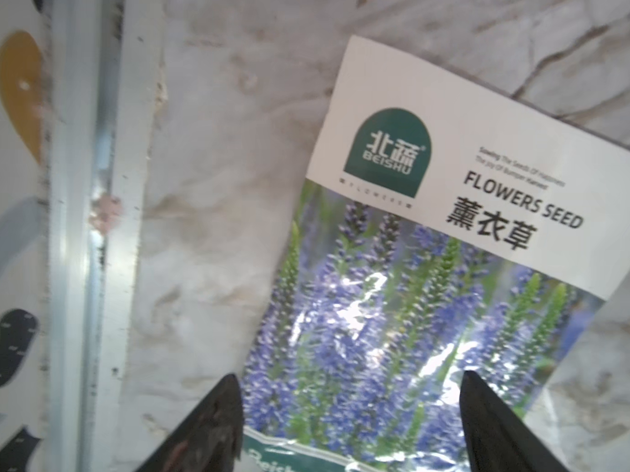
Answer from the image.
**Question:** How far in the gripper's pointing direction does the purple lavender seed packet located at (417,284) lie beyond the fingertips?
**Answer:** Around 1.1 in to go.

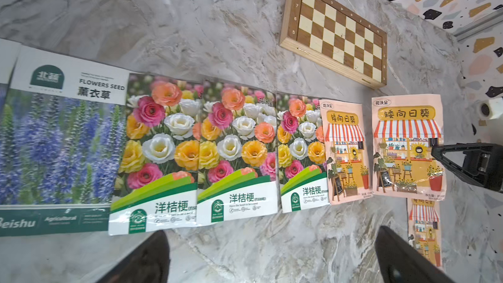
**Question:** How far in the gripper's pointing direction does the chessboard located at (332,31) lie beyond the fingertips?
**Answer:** Around 13.9 in to go.

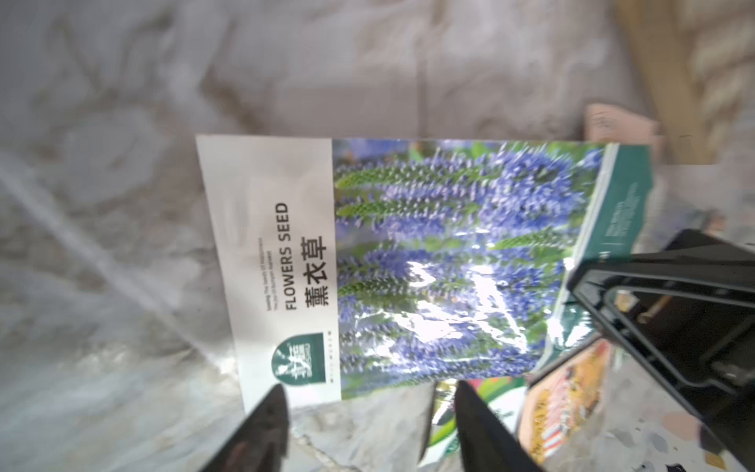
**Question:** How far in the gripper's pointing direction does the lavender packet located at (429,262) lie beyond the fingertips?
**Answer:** Around 1.5 in to go.

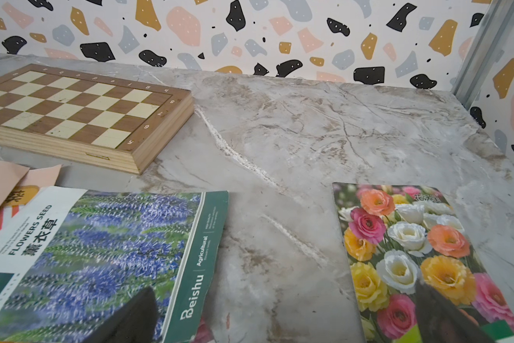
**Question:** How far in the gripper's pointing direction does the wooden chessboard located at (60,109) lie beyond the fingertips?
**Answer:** Around 8.4 in to go.

